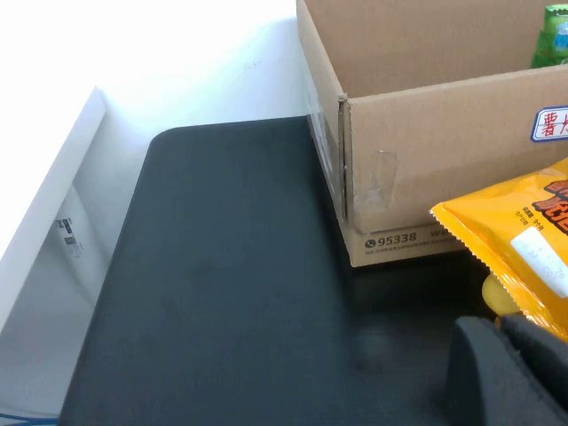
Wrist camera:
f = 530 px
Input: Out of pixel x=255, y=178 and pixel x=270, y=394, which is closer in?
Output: It's pixel x=270, y=394.
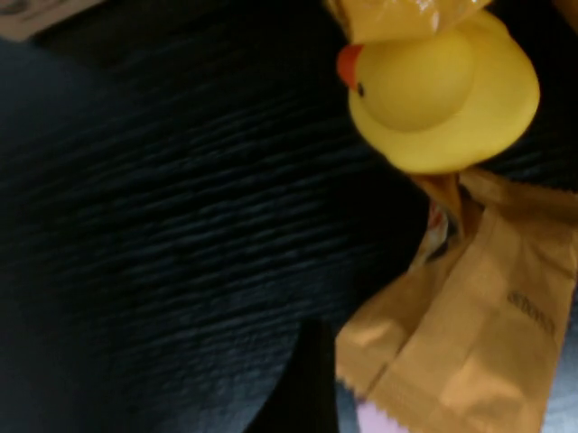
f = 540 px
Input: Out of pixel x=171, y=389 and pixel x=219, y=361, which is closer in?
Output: It's pixel x=219, y=361.
